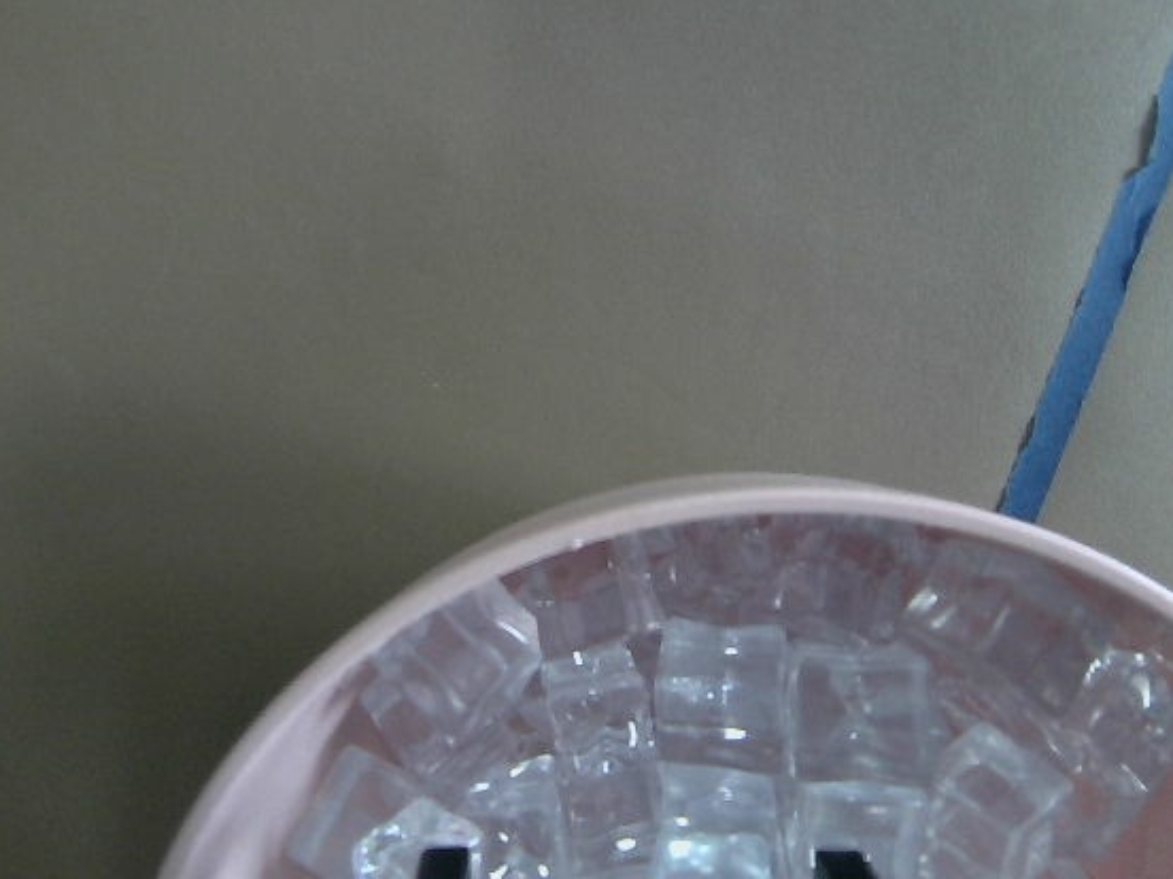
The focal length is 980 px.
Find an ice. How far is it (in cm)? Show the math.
Position in the image: (717, 688)
Edge pixels: (715, 763), (724, 627)
Size in pixels = sqrt((724 - 715)**2 + (763 - 627)**2) = 136 px
True size ~ 2.5 cm
Distance from the camera = focal length * true size / size in pixels = 980 * 2.5 / 136 = 18.0 cm
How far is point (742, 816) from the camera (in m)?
0.18
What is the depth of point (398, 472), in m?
0.24
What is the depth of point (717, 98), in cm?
22.4
